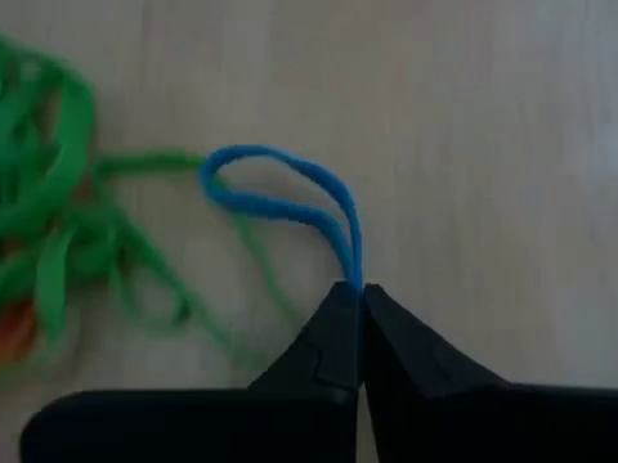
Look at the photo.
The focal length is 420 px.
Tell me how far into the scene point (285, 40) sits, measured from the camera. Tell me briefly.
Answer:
Point (285, 40) is at a depth of 14.7 centimeters.
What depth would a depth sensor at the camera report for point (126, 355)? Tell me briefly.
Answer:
From the lens, point (126, 355) is about 10.5 centimeters away.
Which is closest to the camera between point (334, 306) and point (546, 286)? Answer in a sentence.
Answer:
Of point (334, 306) and point (546, 286), the one in front from the camera's view is point (334, 306).
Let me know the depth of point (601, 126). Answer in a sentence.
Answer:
As far as I can tell, point (601, 126) is 14.4 centimeters from the camera.
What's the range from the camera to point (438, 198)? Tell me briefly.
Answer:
The camera's distance to point (438, 198) comes out to 12.8 centimeters.
